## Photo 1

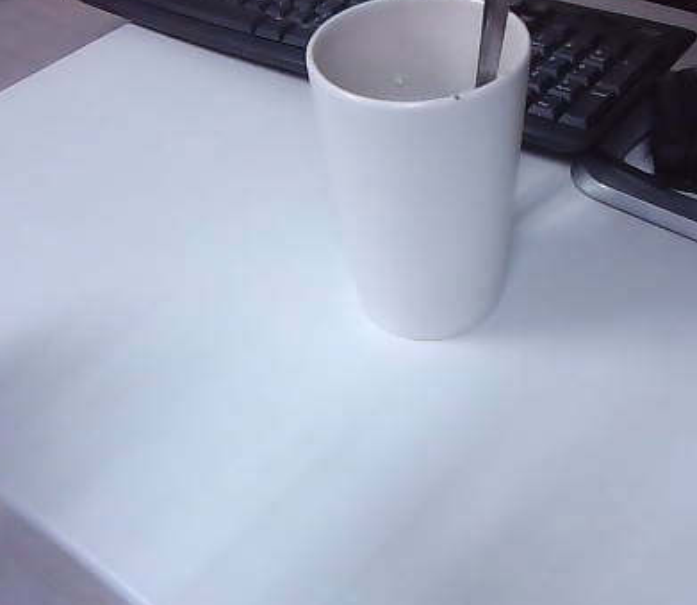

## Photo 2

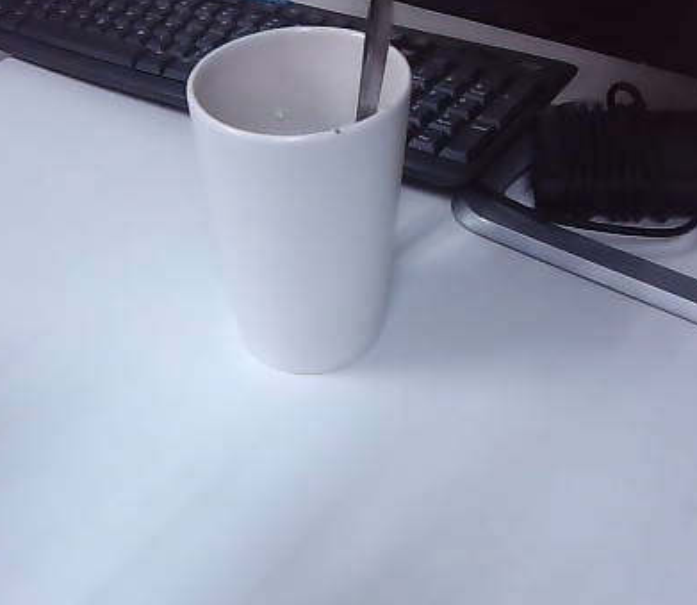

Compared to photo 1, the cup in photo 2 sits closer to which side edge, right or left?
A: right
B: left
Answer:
B
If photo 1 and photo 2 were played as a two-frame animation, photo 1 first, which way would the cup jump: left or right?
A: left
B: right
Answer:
A
